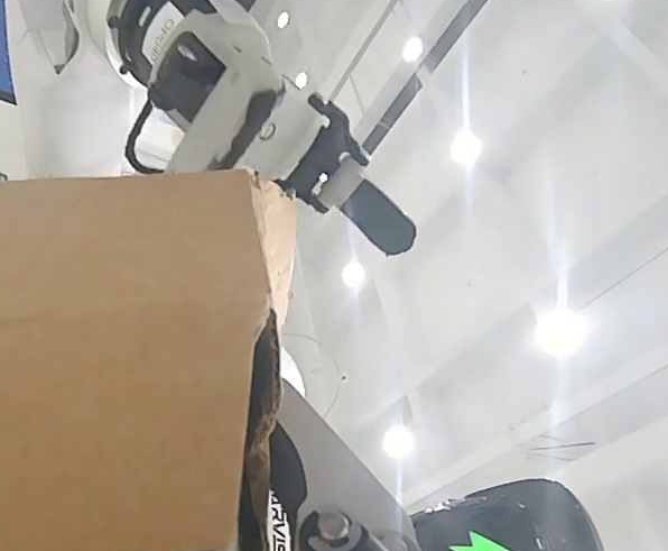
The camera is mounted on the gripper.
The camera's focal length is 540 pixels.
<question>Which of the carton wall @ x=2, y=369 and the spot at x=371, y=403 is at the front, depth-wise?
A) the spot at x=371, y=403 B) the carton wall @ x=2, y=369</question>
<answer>B</answer>
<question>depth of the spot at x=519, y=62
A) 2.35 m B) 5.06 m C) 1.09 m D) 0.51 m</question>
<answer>B</answer>
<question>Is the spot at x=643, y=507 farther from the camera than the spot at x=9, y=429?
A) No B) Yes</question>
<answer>B</answer>
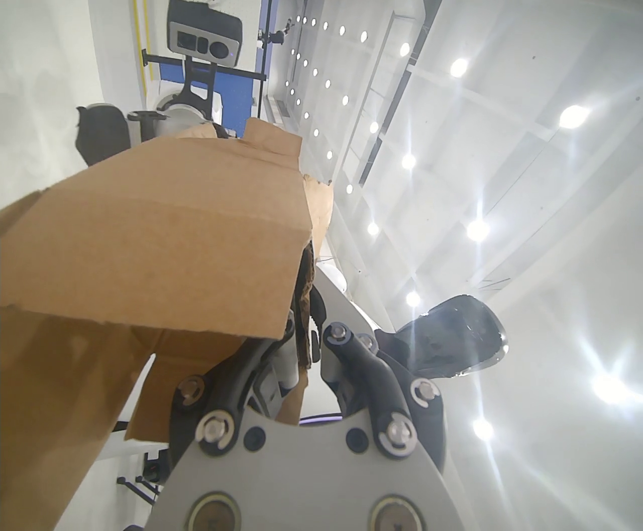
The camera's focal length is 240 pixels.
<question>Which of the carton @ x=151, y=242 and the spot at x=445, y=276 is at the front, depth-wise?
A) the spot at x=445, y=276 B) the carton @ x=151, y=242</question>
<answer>B</answer>
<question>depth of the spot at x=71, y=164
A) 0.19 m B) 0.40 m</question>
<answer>B</answer>
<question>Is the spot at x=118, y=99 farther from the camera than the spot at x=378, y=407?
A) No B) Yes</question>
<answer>B</answer>
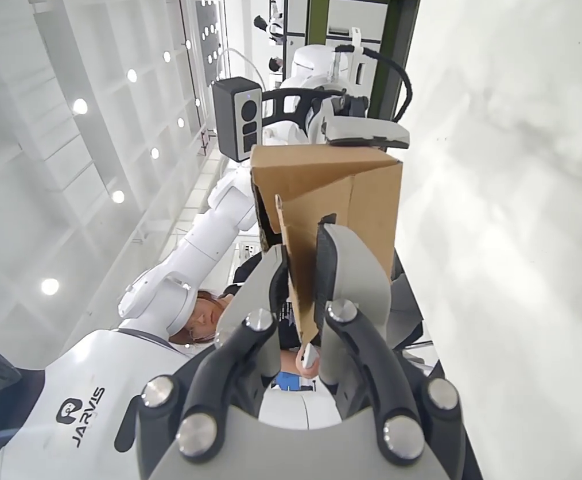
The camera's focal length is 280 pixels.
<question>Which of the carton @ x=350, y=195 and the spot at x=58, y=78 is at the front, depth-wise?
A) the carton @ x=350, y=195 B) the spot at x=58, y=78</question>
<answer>A</answer>
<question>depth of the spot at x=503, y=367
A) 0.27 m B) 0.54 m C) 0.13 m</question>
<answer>A</answer>
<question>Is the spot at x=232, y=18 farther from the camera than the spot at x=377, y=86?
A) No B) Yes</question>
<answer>B</answer>
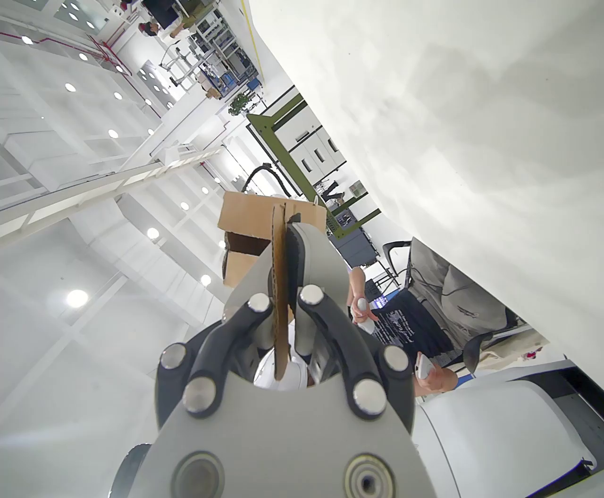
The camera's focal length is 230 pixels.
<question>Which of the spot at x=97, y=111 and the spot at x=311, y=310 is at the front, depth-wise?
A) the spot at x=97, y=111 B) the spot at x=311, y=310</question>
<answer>B</answer>
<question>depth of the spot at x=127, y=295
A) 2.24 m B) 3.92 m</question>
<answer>B</answer>
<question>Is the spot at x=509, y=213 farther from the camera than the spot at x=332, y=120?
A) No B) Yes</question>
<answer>A</answer>
